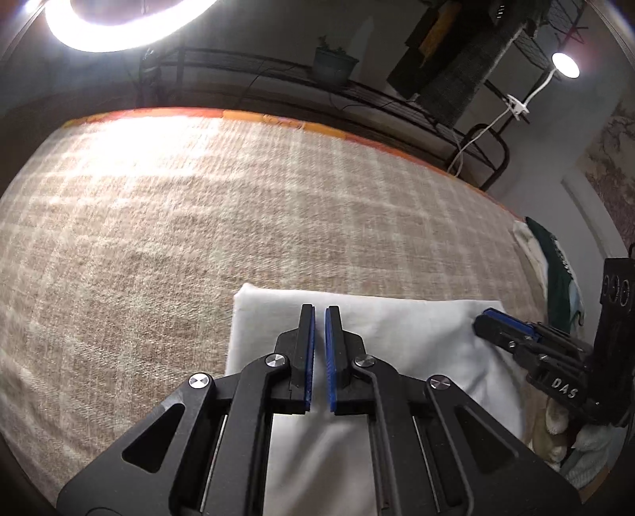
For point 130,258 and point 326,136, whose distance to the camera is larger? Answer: Point 326,136.
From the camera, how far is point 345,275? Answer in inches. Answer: About 7.0 inches.
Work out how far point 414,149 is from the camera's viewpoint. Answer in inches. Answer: About 46.0 inches.
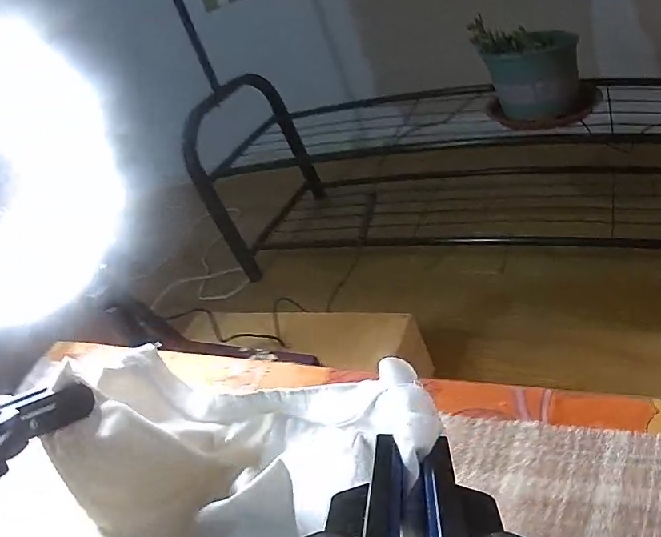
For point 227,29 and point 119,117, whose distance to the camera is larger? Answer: Point 119,117.
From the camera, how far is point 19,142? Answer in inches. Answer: About 13.6 inches.
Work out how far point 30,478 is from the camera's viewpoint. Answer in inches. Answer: About 14.0 inches.
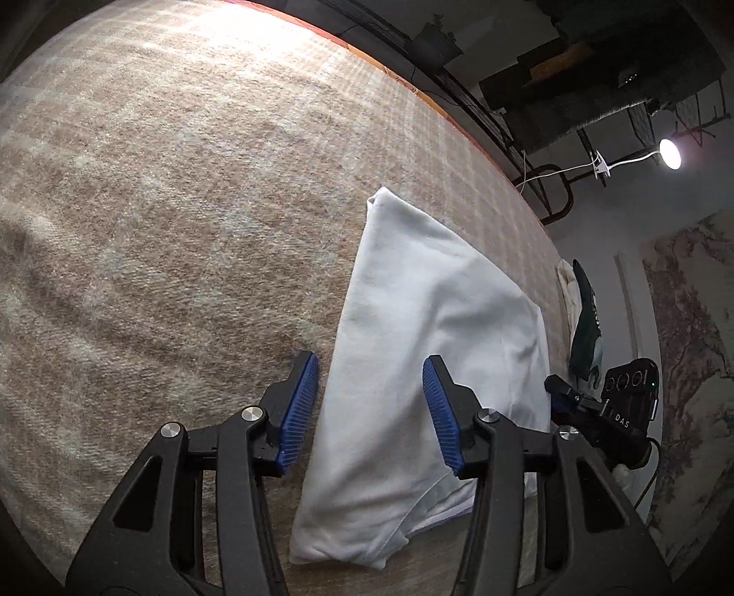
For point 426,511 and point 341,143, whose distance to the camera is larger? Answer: Point 341,143.
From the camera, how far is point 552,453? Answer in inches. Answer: About 2.4 inches.
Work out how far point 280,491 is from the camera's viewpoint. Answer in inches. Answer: About 3.8 inches.
